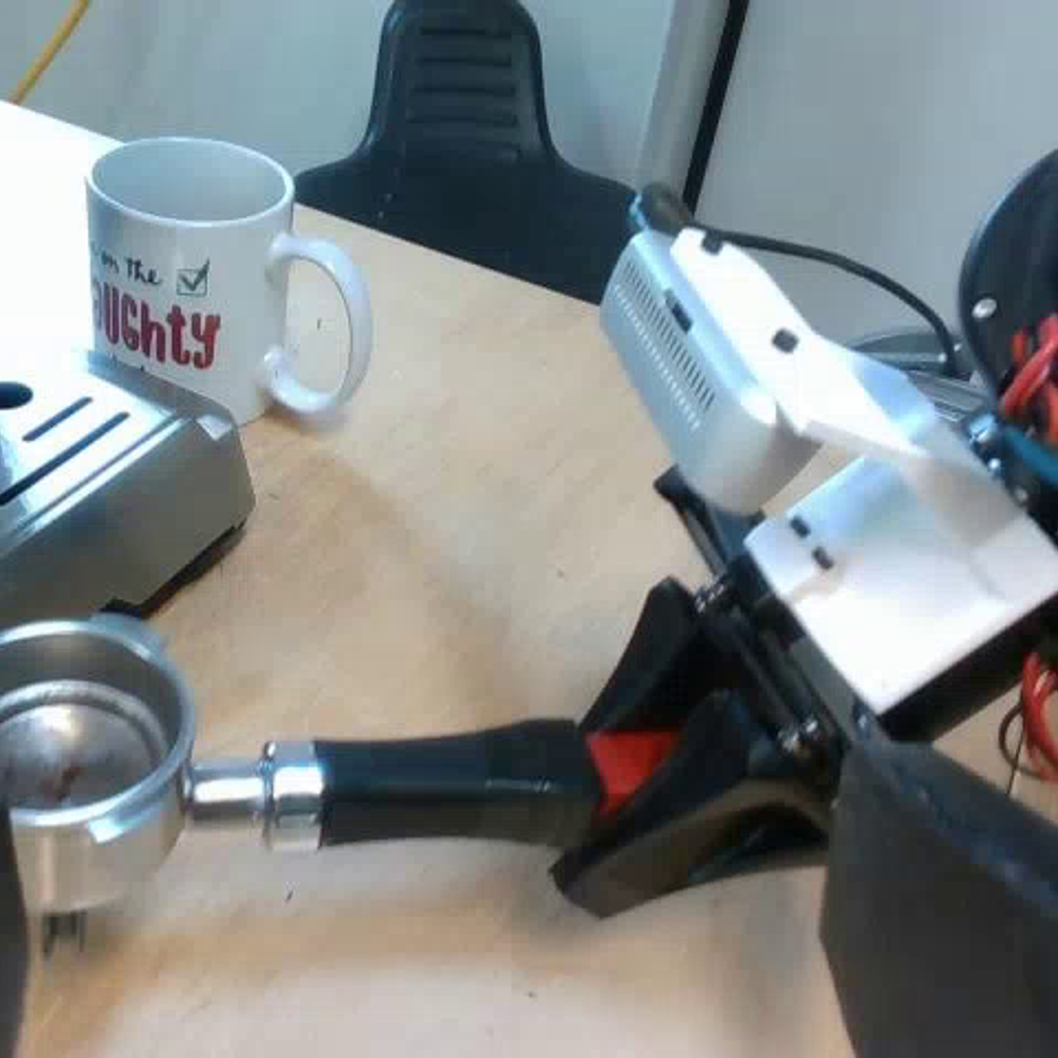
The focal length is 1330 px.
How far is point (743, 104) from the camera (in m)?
1.401
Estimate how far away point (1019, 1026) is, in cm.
8.9
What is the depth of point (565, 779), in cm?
32.7
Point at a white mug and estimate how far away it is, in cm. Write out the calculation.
Pixel: (197, 247)
Edge pixels: (91, 285), (357, 273)
Size in pixels = √((357 − 91)² + (285 − 273)²) = 266 px
Physical size ≈ 10.7 cm
Depth = focal length × physical size ÷ size in pixels = 1330 × 10.7 ÷ 266 = 53.5 cm
